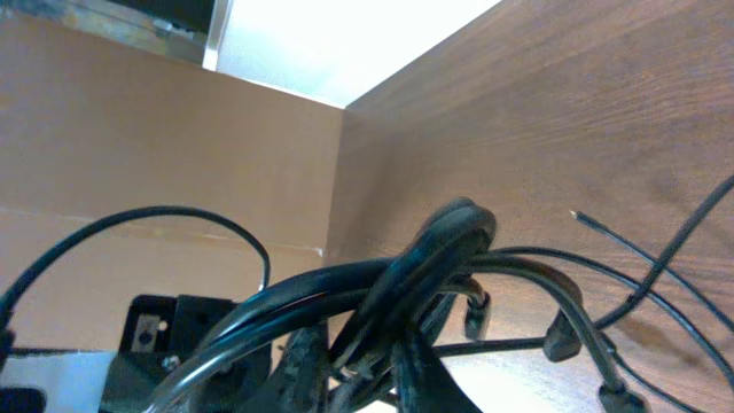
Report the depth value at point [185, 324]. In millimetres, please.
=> approx. 183 millimetres
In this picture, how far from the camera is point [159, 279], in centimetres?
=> approx. 84.7 centimetres
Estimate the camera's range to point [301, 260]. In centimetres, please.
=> approx. 99.2 centimetres
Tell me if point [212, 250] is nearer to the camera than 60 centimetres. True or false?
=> false
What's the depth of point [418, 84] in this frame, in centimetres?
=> approx. 74.8 centimetres
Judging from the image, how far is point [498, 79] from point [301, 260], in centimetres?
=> approx. 66.5 centimetres
